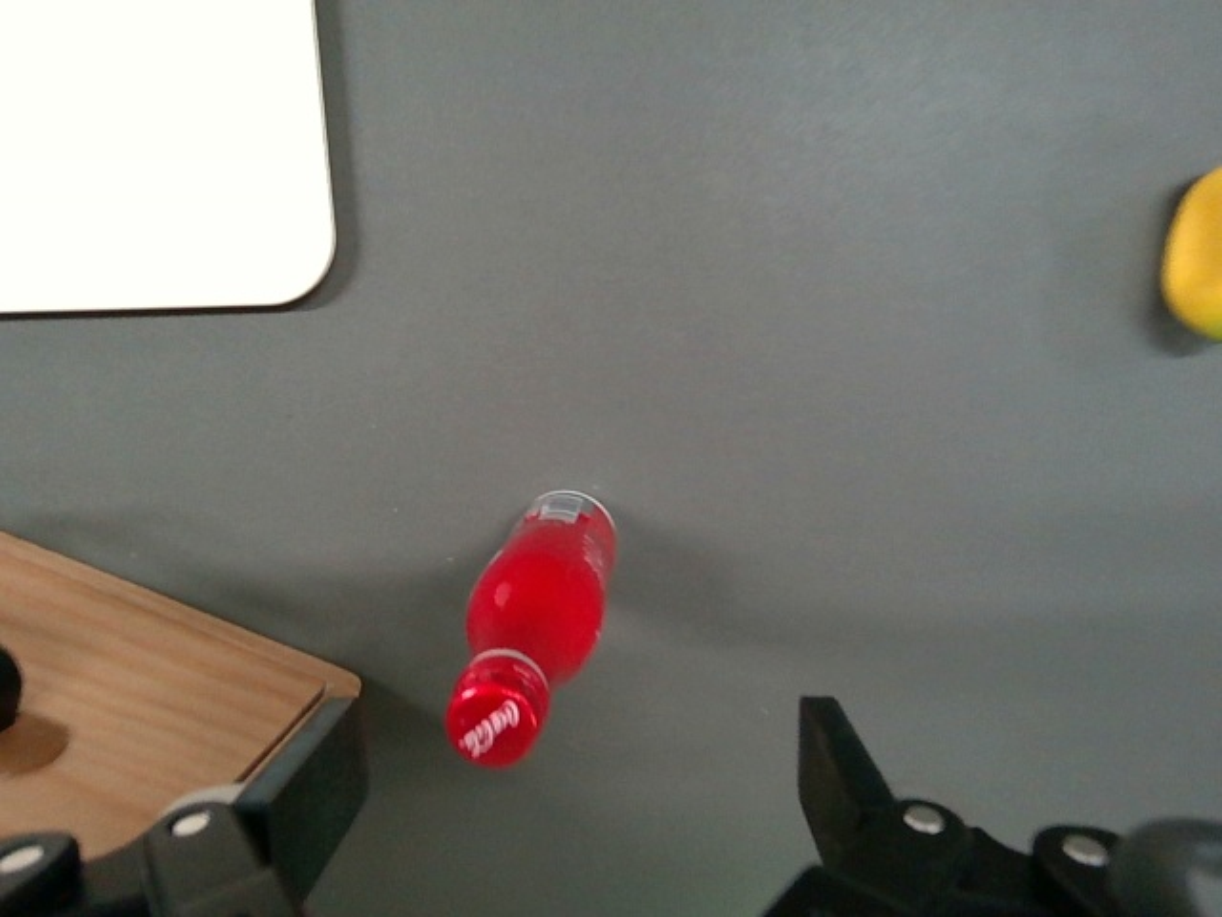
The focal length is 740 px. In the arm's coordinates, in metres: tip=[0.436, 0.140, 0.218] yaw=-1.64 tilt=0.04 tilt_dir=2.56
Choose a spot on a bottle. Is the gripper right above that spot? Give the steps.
Bottle: at (537, 602)
Where the gripper would land: (611, 491)
Error right in the image: about -0.022 m
Error up in the image: about -0.015 m
Image right, in the arm's axes = (cos(yaw), sin(yaw)) = (cos(-1.64), sin(-1.64)) = (-0.069, -0.998)
Image up, in the arm's axes = (-sin(yaw), cos(yaw)) = (0.998, -0.069)
Move = error right * image right + error up * image up = -0.022 * (-0.069, -0.998) + (-0.015) * (0.998, -0.069) = (-0.013, 0.023) m
Goal = tip + move = (0.436, 0.140) + (-0.013, 0.023) = (0.423, 0.163) m
Distance to move = sqrt((-0.013)^2 + 0.023^2) = 0.026 m
Lined up (within 0.02 m)? 0.026 >= 0.02, so no
